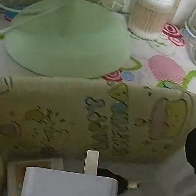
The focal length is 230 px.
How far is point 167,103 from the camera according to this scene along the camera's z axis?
14.3 centimetres

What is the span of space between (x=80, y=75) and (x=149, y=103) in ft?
0.457

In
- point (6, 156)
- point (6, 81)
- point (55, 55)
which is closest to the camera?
point (6, 81)

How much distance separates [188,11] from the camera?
400 mm

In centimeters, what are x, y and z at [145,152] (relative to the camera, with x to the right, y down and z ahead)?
(3.9, 4.3, 18.0)

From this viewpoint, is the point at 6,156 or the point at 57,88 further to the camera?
the point at 6,156

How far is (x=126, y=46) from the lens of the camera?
311mm

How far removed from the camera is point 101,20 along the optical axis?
1.036 ft

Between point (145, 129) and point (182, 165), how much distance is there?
4.8cm

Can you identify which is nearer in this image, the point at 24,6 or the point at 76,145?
the point at 76,145

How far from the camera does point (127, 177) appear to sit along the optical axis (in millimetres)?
189

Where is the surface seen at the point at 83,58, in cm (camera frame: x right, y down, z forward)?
(-1.6, -4.8, 27.4)

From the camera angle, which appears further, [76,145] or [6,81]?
[76,145]

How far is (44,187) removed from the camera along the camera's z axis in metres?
0.097

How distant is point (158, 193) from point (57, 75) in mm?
167

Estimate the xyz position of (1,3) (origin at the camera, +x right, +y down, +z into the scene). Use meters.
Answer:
(-0.155, -0.169, 0.346)

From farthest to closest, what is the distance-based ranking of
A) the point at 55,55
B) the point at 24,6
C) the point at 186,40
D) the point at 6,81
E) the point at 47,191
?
the point at 186,40, the point at 24,6, the point at 55,55, the point at 6,81, the point at 47,191

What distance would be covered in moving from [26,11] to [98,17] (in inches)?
4.04

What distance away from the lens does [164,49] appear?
34.2 cm

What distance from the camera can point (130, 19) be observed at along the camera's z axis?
0.352 metres

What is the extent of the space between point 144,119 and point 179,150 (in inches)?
2.12

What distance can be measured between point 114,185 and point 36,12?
10.58 inches

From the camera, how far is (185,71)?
1.056 feet
